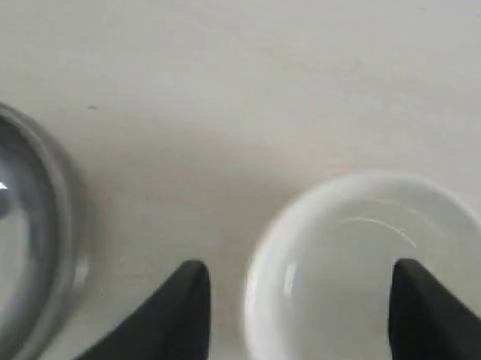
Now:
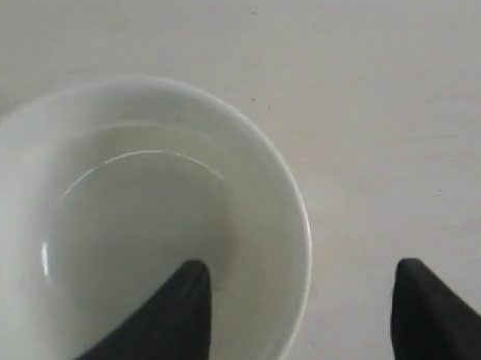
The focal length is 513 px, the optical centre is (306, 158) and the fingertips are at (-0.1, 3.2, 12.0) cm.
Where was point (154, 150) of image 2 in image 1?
[369, 216]
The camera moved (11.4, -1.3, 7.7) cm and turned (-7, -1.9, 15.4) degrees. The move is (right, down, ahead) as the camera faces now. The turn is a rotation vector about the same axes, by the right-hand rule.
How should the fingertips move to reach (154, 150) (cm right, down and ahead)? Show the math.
Same point in image 1: (369, 216)
Lens distortion: small
Corrected for the turn = (369, 216) rotated by (7, 1.9, -15.4) degrees = (391, 133)
Parallax in x = 391 - 154 = 237 px
Pixels from centre = 391 - 306 = 85 px
Depth = (focal length · move right - pixels from centre · move ahead) / parallax = (513 · 11.4 - 85 · 7.7) / 237 = (5848.2 - 654.5) / 237 = 5193.7 / 237 = 21.9 cm
Right of the camera = (x - centre x) · depth / focal length = (154 - 306) · 21.9 / 513 = -6.5 cm
Down from the camera = (y - centre y) · depth / focal length = (150 - 158) · 21.9 / 513 = -0.3 cm
Offset = (right, down, depth) - fingertips = (-6.5, -0.3, 21.9) - (-0.1, 3.2, 12.0) = (-6.4, -3.5, 9.9) cm
Between the fingers? no
